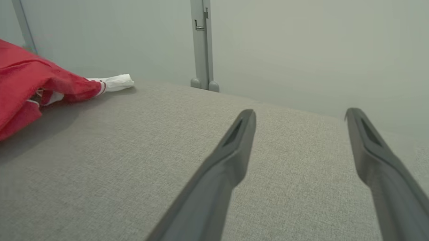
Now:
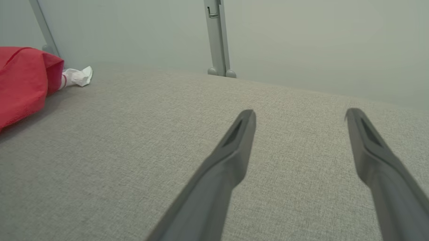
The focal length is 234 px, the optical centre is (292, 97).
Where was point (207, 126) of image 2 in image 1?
[185, 141]
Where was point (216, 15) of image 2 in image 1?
[202, 28]
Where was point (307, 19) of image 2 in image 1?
[290, 39]
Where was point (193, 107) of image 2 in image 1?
[173, 120]
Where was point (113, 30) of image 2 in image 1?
[96, 35]
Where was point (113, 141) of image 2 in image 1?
[91, 151]
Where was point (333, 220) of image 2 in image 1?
[296, 234]
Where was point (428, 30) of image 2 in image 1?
[400, 56]
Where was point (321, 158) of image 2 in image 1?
[290, 175]
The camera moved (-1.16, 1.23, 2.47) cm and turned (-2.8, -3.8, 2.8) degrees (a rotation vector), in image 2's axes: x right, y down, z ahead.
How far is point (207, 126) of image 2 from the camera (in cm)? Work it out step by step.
Same point in image 1: (185, 141)
Lens distortion: small
Corrected for the turn = (185, 141) rotated by (2.8, 3.8, -2.8) degrees = (206, 133)
Disparity in y = 133 - 126 = 7 px, too small to triangulate
Depth ≈ 30.6 cm
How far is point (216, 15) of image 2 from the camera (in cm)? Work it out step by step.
Same point in image 1: (202, 28)
Lens distortion: small
Corrected for the turn = (202, 28) rotated by (2.8, 3.8, -2.8) degrees = (215, 21)
Disparity in y = 21 - 15 = 6 px, too small to triangulate
Depth ≈ 73.5 cm
